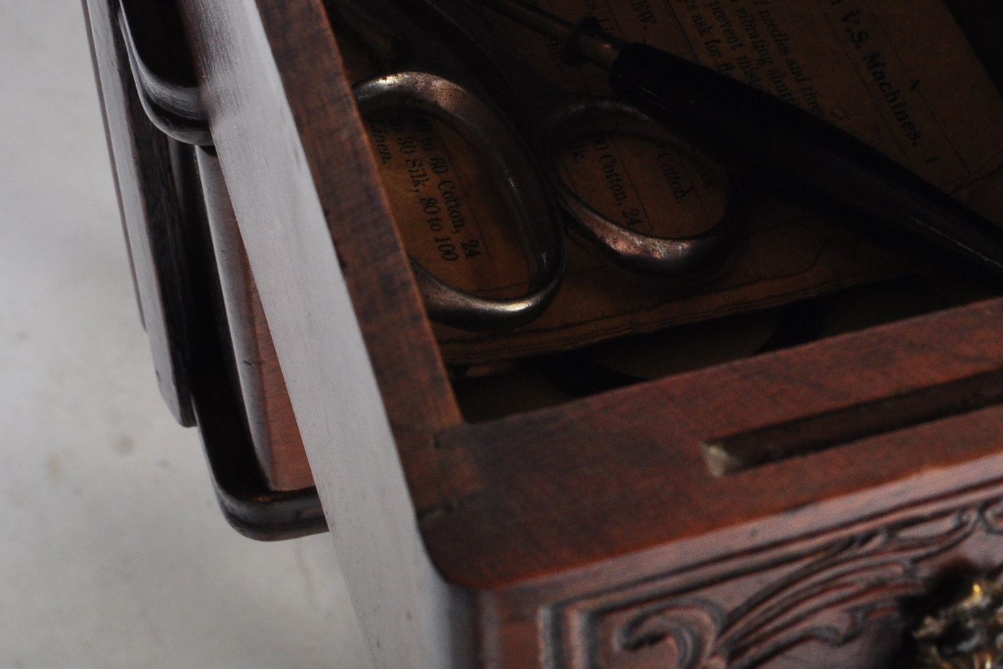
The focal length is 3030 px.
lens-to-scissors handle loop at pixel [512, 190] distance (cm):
48.4
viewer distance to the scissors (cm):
48.8
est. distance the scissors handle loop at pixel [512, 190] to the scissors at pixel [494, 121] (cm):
1.2
